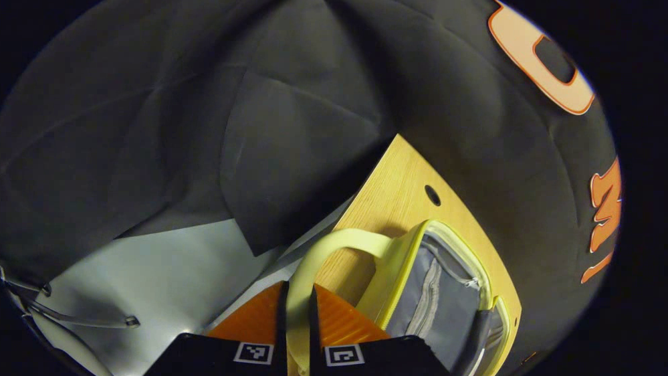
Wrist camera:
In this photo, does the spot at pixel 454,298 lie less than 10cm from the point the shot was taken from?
no
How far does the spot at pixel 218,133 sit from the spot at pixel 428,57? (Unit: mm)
approximately 589mm
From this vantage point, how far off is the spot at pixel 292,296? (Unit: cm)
approximately 12.0cm
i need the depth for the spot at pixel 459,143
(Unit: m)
approximately 0.467m
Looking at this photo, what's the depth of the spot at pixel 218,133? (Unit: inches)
approximately 20.7in
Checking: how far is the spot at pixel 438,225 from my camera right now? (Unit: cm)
approximately 23.5cm
